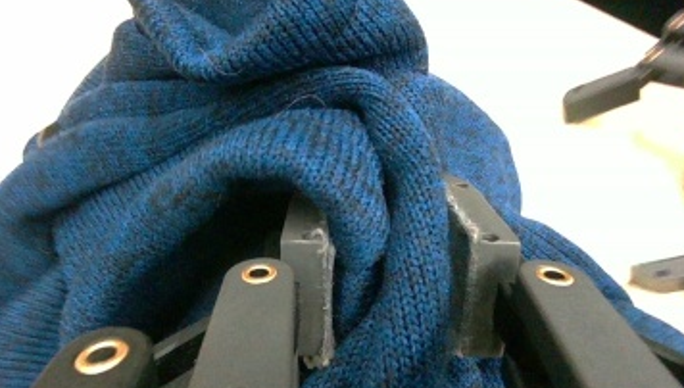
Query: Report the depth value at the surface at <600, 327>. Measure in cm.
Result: 6.0
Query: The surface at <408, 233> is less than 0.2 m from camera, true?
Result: Yes
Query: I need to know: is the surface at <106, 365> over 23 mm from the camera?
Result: Yes
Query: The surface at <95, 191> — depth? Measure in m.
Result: 0.096
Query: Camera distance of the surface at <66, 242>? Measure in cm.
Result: 9.5
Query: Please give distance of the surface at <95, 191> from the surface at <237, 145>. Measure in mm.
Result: 42
